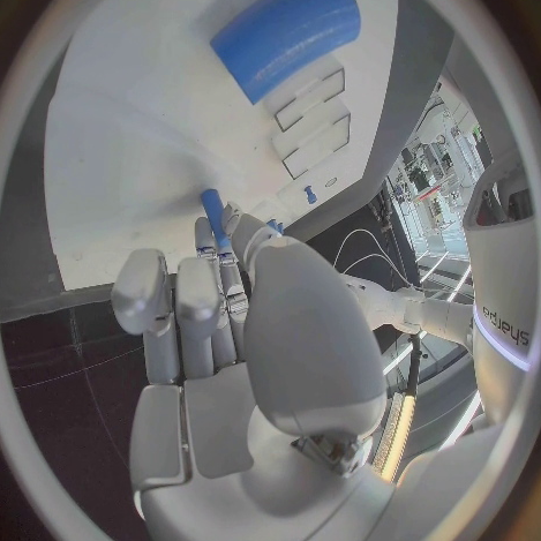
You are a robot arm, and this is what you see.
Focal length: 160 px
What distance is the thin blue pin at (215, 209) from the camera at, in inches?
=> The thin blue pin at (215, 209) appears at a camera distance of 4.7 inches.
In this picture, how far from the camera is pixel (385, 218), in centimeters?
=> Pixel (385, 218) appears at a camera distance of 61.5 centimeters.
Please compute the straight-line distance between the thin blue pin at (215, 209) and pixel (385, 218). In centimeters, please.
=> The segment joining the thin blue pin at (215, 209) and pixel (385, 218) has a length of 79.5 centimeters.
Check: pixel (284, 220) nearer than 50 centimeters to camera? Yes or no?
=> yes
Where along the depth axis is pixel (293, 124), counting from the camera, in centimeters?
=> Pixel (293, 124) is at a depth of 9.5 centimeters.
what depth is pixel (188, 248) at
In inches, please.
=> Pixel (188, 248) has a depth from the camera of 8.2 inches.
